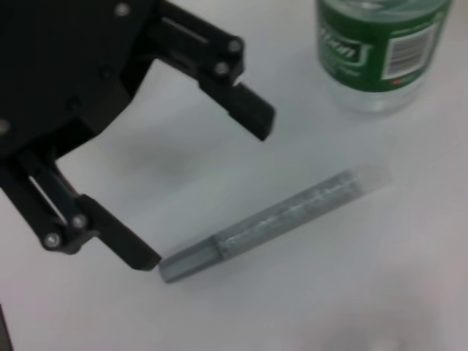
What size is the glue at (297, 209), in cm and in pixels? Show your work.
Actual size: about 12.8 cm
Edges: (160, 276), (379, 170)
Size in the image = sqrt((379 - 160)^2 + (276 - 170)^2) = 243 px
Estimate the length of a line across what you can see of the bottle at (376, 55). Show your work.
Actual size: about 5.3 cm
Edges: (318, 55), (433, 55)
Size in the image = 433 - 318 = 115 px
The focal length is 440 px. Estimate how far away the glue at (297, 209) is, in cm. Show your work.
Distance = focal length * actual size / size in the image = 440 * 12.8 / 243 = 23.2 cm
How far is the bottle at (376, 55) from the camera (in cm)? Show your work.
Distance = focal length * actual size / size in the image = 440 * 5.3 / 115 = 20.3 cm
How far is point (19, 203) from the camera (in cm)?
13.5
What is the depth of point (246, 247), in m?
0.23
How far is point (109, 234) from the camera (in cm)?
13.5
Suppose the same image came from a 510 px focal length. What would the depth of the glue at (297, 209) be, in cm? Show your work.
Distance = focal length * actual size / size in the image = 510 * 12.8 / 243 = 26.9 cm
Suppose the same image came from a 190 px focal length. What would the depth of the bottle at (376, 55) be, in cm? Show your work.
Distance = focal length * actual size / size in the image = 190 * 5.3 / 115 = 8.8 cm
